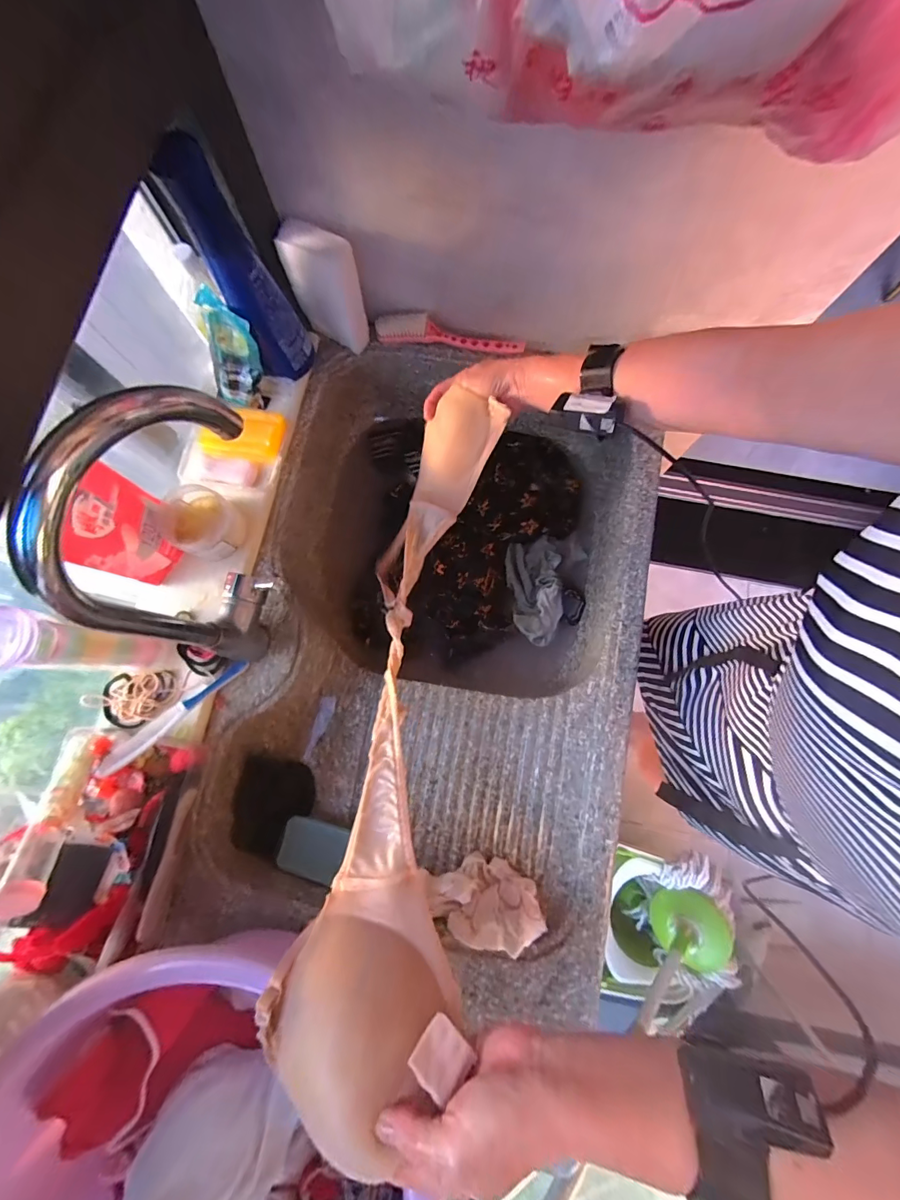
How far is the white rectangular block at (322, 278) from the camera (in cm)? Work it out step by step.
Edge pixels: (301, 220), (358, 354)
Actual span across the view ≈ 19.6 cm
Span in pixels = √((358 − 301)² + (354 − 220)²) = 146 px
Focal length ≈ 420 px
Depth = focal length × actual span / span in pixels = 420 × 19.6 / 146 = 56.4 cm
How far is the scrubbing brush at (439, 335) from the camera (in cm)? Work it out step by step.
Edge pixels: (374, 327), (524, 344)
Actual span across the view ≈ 22.3 cm
Span in pixels = √((524 − 374)² + (344 − 327)²) = 151 px
Depth = focal length × actual span / span in pixels = 420 × 22.3 / 151 = 62.0 cm
